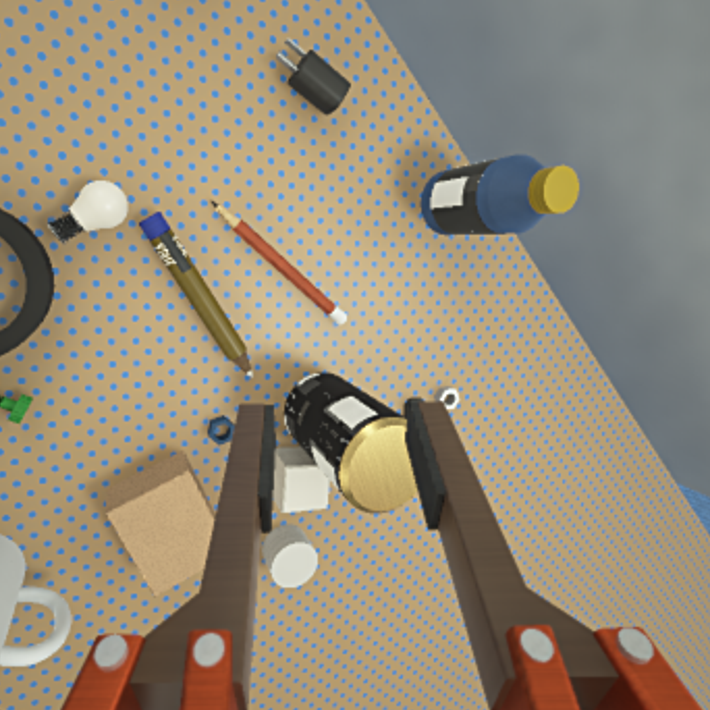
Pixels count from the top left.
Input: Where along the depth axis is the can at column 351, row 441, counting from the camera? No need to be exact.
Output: Its depth is about 30 centimeters.
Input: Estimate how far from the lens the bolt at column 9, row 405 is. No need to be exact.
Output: 30 centimeters.
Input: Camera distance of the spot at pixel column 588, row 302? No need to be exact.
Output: About 97 centimeters from the camera.
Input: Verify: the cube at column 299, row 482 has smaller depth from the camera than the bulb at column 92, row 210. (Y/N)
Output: N
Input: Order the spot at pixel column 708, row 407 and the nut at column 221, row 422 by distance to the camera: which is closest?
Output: The nut at column 221, row 422 is in front.
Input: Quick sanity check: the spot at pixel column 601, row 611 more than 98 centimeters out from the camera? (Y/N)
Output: N
